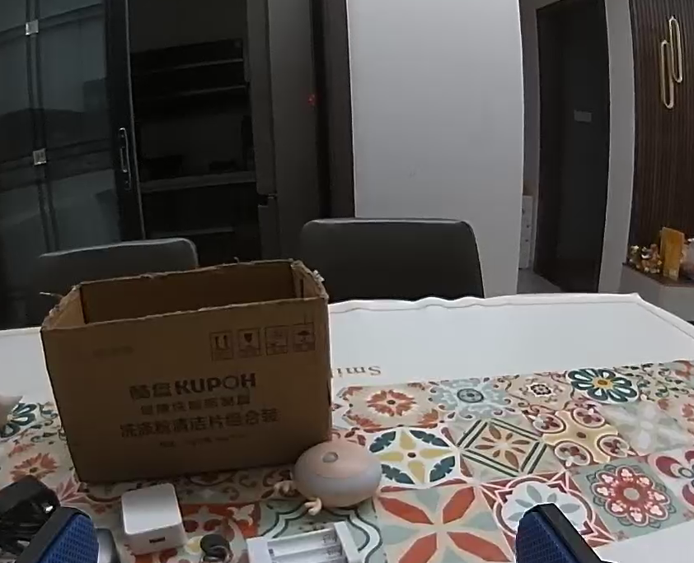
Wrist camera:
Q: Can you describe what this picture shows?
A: An open cardboard box stands on a table with a colourful tile-patterned covering, with a round pinkish-grey object and small electronic items nearby, and chairs, dark glass doors and a white wall behind.
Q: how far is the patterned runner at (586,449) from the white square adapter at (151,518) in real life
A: 39.4 cm
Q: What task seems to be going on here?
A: It looks like small items on a table are being packed into or taken out of an open box, though the photo doesn't show which.
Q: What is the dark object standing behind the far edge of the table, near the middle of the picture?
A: It is the back of a dark chair.
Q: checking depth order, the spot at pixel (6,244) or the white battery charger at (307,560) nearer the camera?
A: The white battery charger at (307,560)
